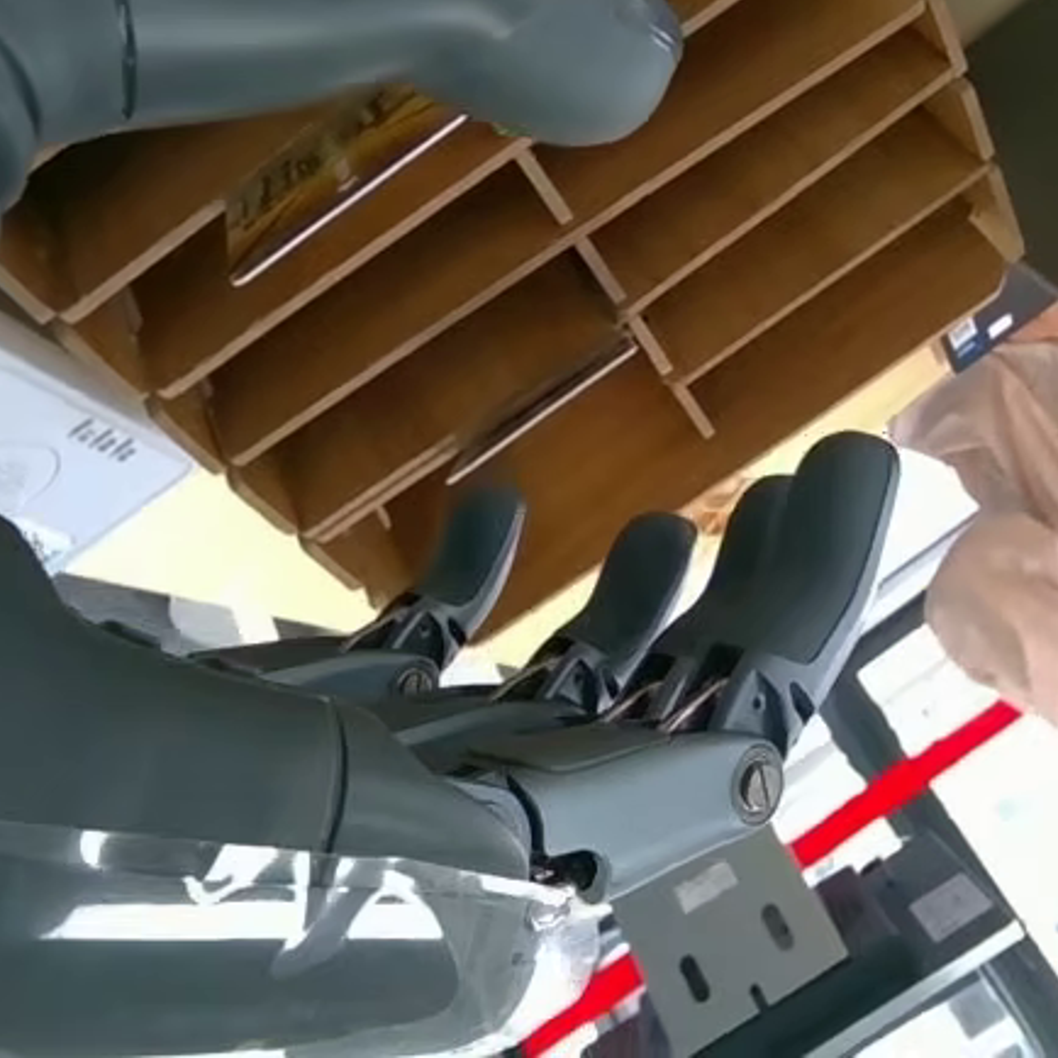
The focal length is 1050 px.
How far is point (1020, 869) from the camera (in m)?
3.199
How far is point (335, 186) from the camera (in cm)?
19.4
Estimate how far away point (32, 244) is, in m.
0.218
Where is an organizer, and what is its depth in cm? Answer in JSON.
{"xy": [571, 320], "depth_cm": 26.6}
